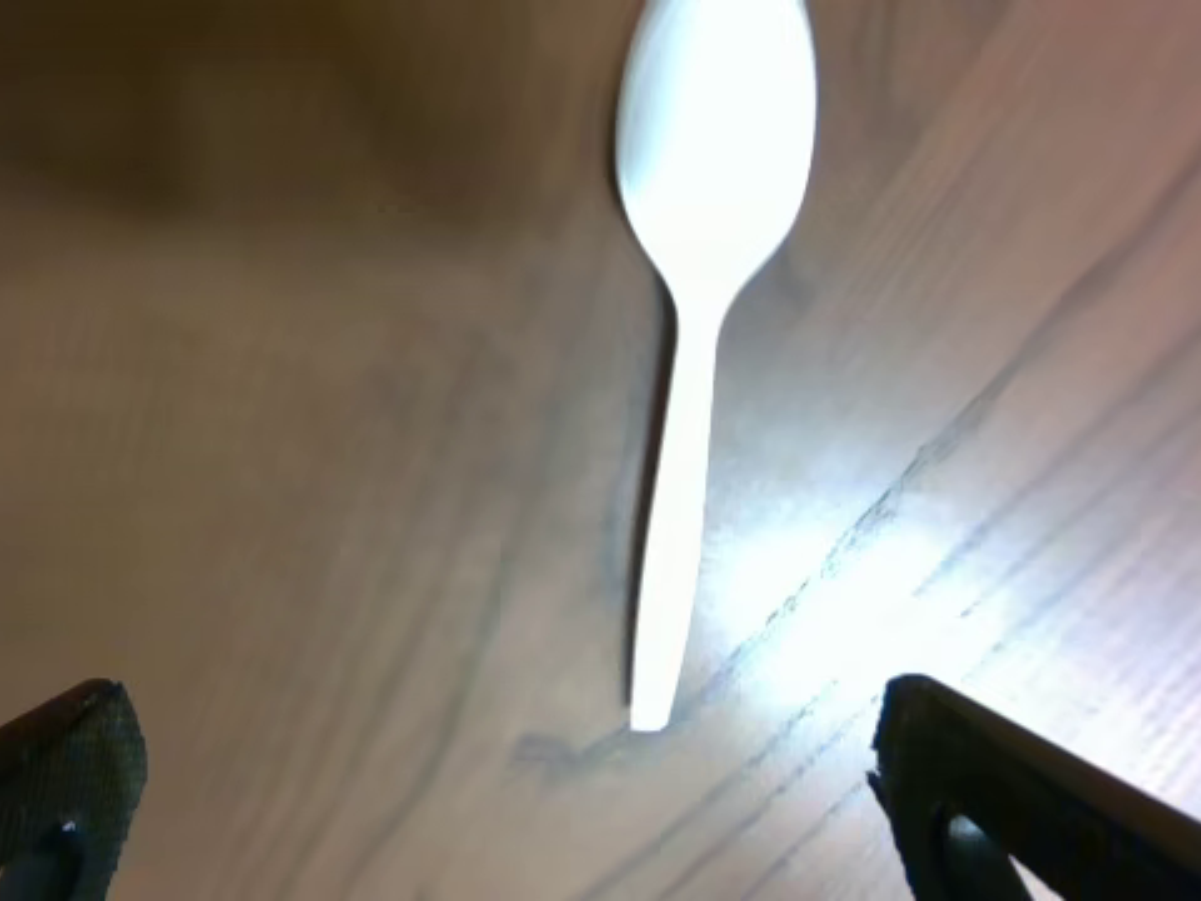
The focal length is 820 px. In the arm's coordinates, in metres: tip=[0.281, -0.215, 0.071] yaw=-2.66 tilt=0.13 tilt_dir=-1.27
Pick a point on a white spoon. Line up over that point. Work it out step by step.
White spoon: pixel (719, 83)
Where the gripper would land: (486, 497)
Error right in the picture: about 0.040 m
Error up in the picture: about 0.079 m
Picture right, in the arm's axes = (cos(yaw), sin(yaw)) = (cos(-2.66), sin(-2.66)) = (-0.886, -0.463)
Picture up, in the arm's axes = (-sin(yaw), cos(yaw)) = (0.463, -0.886)
Move = error right * picture right + error up * picture up = 0.040 * (-0.886, -0.463) + 0.079 * (0.463, -0.886) = (0.001, -0.089) m
Goal = tip + move = (0.281, -0.215) + (0.001, -0.089) = (0.282, -0.304) m
Distance to move = sqrt(0.001^2 + (-0.089)^2) = 0.089 m
Lined up to begin with (within 0.02 m)? 0.089 >= 0.02, so no
